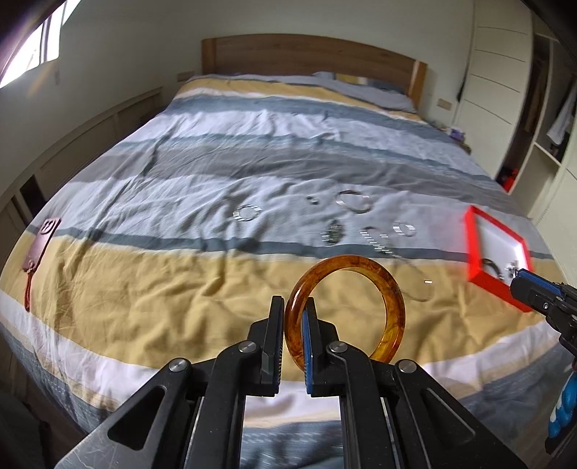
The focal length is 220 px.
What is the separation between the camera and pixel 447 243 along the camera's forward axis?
0.358 metres

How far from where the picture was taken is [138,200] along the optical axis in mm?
375

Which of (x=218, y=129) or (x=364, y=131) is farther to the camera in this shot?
(x=364, y=131)

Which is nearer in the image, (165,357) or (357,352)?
(357,352)

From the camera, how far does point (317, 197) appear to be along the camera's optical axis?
0.415 m

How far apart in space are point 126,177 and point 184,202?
0.233m

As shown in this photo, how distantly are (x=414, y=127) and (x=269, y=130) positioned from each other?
0.893 m

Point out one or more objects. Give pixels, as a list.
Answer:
- amber bangle [393, 292]
- wooden headboard [309, 52]
- wardrobe [502, 88]
- cord [27, 290]

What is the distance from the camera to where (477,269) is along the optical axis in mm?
281

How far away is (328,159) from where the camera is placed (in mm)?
540

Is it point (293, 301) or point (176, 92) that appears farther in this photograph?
point (176, 92)

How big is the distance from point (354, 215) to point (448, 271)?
0.644 ft

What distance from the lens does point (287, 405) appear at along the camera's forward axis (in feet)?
0.552

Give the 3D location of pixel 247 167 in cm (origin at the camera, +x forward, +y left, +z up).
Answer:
(48.2, 9.3, 15.1)

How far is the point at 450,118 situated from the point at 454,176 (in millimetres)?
1724

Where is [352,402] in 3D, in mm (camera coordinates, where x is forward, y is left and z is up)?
(50, -18, -48)

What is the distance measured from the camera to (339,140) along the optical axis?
2.175ft

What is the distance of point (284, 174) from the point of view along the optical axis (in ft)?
1.528
